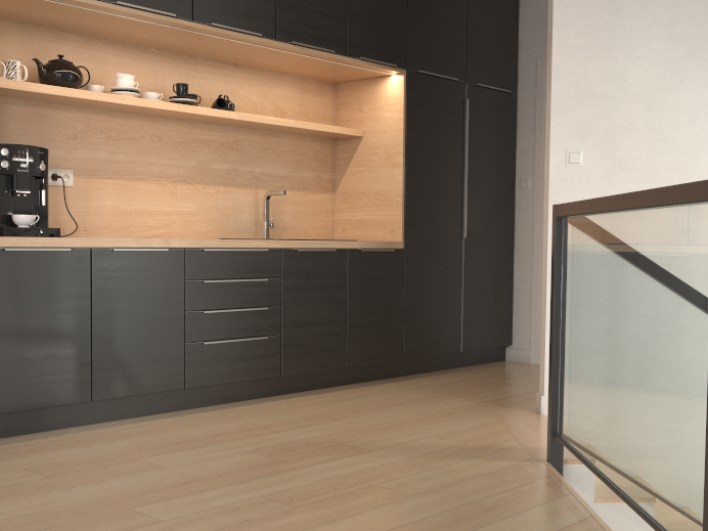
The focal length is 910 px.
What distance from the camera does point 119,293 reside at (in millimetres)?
4191

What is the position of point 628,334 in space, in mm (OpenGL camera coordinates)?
(802, -200, -2617)

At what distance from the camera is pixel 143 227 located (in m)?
4.97

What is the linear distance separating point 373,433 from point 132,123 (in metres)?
2.16

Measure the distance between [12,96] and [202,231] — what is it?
1283 millimetres

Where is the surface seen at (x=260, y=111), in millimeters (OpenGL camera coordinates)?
(-563, 930, -5523)

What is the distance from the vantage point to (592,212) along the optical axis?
294cm

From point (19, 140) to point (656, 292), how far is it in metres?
3.25

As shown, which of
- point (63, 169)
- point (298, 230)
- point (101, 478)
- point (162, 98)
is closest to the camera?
point (101, 478)

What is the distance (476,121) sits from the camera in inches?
240

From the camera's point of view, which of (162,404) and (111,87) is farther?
(111,87)

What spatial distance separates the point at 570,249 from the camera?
3.31 meters

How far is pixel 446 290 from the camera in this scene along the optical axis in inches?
233

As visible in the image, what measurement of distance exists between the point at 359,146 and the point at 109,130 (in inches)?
65.5

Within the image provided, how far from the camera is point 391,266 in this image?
18.1 ft

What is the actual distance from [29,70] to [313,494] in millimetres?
2670

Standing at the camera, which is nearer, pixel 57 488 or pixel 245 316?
pixel 57 488

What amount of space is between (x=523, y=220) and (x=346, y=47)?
6.44ft

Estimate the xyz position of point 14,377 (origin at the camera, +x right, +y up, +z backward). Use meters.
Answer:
(-1.42, -0.47, -3.85)

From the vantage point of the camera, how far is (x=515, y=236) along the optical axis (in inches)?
255

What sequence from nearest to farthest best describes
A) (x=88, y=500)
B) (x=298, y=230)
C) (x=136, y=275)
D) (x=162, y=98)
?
(x=88, y=500)
(x=136, y=275)
(x=162, y=98)
(x=298, y=230)

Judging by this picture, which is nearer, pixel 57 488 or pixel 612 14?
pixel 57 488

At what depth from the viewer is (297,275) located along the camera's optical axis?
4974 millimetres
